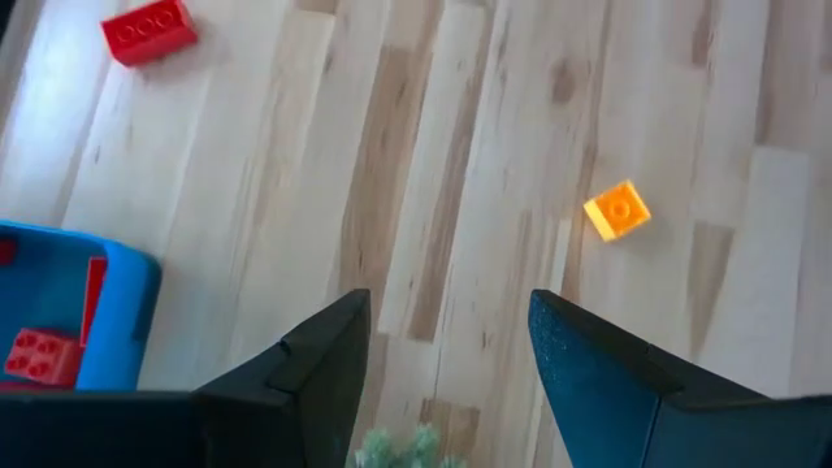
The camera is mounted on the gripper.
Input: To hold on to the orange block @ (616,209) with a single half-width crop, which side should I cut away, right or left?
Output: left
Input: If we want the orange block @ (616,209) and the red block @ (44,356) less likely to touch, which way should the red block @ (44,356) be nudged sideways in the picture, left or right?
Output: left
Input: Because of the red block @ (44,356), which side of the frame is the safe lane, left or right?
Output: right
